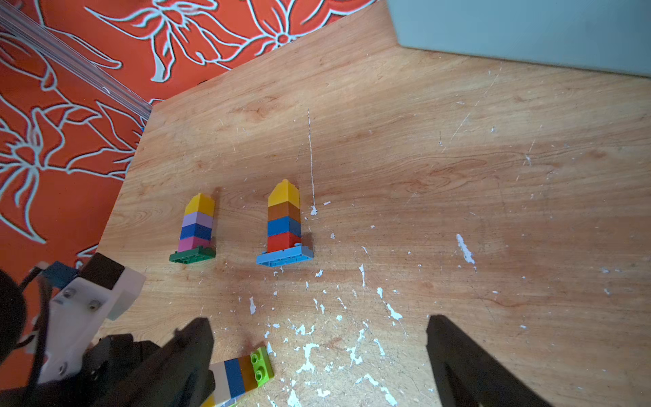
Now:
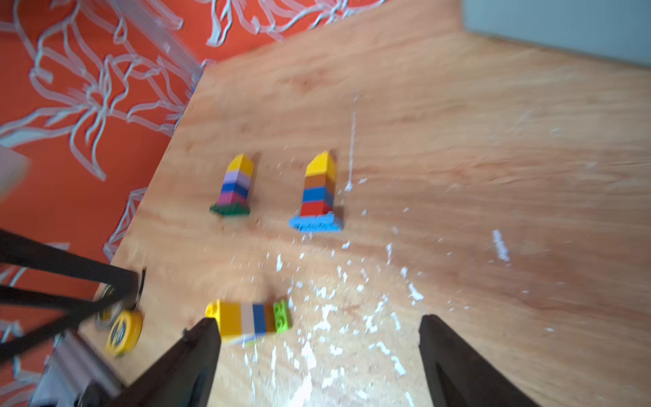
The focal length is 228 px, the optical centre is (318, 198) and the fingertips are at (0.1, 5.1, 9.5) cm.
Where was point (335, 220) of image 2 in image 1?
[304, 249]
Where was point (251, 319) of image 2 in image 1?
[225, 382]
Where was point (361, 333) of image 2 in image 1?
[346, 368]
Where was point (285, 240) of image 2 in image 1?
[256, 279]
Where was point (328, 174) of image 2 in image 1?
[291, 202]
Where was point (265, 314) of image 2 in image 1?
[242, 369]
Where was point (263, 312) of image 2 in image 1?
[239, 367]
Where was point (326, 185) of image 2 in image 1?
[290, 214]
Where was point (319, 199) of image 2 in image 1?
[284, 230]
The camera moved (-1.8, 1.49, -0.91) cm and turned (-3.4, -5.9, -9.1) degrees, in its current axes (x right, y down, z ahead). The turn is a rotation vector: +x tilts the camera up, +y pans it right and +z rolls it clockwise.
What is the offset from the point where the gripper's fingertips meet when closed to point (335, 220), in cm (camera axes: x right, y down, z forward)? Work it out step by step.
Same point in image 1: (304, 249)
Lens distortion: small
Corrected for the turn = (304, 249) rotated by (3.4, 5.9, 9.1) degrees = (321, 234)
Shift in x = 321 - 335 = -14 px
Pixels from centre = 321 - 318 = 3 px
Depth = (focal length * move right - pixels from centre * move ahead) / shift = (228 * (-1.8) - 3 * (-0.91)) / (-14) = (-410.4 - (-2.73)) / (-14) = -407.67 / (-14) = 29.1 cm
Right of the camera: about 2.1 cm
Down from the camera: about 2.6 cm
Offset = (right, down, depth) - fingertips = (2.1, 2.6, 29.1) - (0.1, 5.1, 9.5) = (2.0, -2.5, 19.6) cm
Between the fingers? no
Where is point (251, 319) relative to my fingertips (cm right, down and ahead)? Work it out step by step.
Same point in image 1: (225, 382)
Lens distortion: small, but non-square pixels can throw off triangulation
Depth by eye: about 25.0 cm
Right of the camera: about -7.3 cm
Down from the camera: about 12.4 cm
Offset = (right, down, depth) - fingertips = (-7.3, 12.4, 25.0) - (0.1, 5.1, 9.5) = (-7.4, 7.3, 15.5) cm
Between the fingers? no
